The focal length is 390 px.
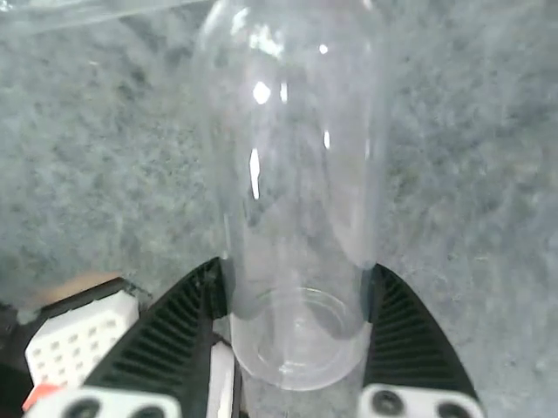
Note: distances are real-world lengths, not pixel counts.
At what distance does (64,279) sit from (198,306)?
0.394 ft

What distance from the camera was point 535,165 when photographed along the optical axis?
0.16m

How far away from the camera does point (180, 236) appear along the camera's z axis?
18.3 cm

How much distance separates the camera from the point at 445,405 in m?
0.07

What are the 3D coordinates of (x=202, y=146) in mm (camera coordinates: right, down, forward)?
(-30, -25, 164)

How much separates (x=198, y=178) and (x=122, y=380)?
102 millimetres

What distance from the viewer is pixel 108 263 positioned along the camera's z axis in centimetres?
19.1

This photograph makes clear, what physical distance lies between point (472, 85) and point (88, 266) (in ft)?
0.61

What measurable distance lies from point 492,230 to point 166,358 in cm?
15.1

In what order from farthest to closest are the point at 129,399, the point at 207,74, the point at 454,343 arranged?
1. the point at 454,343
2. the point at 207,74
3. the point at 129,399

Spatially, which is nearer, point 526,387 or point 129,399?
point 129,399

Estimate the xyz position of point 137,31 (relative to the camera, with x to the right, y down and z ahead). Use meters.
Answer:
(-0.051, -0.064, 0.146)

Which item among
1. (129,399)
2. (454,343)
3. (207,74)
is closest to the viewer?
(129,399)

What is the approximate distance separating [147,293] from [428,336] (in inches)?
5.68

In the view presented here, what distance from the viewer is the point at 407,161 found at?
0.17 m

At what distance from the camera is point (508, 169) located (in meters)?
0.17

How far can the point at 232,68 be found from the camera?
0.445 feet

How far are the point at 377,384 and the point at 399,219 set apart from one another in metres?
0.11

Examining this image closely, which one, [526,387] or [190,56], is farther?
[526,387]

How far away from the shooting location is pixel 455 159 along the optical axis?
6.44 inches

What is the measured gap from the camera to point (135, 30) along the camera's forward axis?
146 mm

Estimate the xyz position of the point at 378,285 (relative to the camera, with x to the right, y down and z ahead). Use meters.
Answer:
(0.031, 0.023, 0.117)
